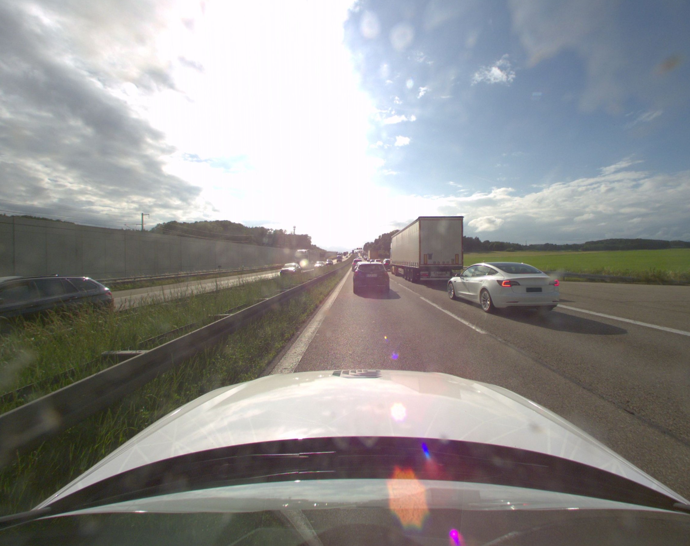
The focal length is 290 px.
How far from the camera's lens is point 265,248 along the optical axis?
79.8 metres

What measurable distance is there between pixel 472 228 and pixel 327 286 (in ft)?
29.4

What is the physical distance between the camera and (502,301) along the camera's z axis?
307 inches

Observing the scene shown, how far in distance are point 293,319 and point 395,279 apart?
54.0ft

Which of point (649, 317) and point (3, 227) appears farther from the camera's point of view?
point (3, 227)

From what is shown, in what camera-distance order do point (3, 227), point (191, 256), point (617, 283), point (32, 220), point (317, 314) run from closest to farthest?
1. point (317, 314)
2. point (617, 283)
3. point (3, 227)
4. point (32, 220)
5. point (191, 256)

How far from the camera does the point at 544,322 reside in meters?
6.91

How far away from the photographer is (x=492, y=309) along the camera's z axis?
8.23 meters

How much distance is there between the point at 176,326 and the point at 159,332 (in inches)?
14.4

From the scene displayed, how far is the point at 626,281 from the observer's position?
17.6m

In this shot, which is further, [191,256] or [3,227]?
[191,256]

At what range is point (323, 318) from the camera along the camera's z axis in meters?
7.89

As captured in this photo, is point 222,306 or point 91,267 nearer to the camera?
point 222,306

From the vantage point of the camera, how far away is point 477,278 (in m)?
9.12

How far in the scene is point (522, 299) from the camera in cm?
759

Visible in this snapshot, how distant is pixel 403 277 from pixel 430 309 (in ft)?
53.9

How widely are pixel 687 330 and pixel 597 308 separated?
272 centimetres

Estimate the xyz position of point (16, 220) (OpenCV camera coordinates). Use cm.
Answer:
(-2400, -381, 2197)

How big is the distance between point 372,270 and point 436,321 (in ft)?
21.4

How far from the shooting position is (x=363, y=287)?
14.4 m

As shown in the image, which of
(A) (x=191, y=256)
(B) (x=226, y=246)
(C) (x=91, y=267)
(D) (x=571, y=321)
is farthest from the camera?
(B) (x=226, y=246)

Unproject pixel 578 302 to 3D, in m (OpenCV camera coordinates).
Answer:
(7.95, 0.97, 9.87)

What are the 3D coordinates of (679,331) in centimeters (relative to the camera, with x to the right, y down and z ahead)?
(682, 117, 587)
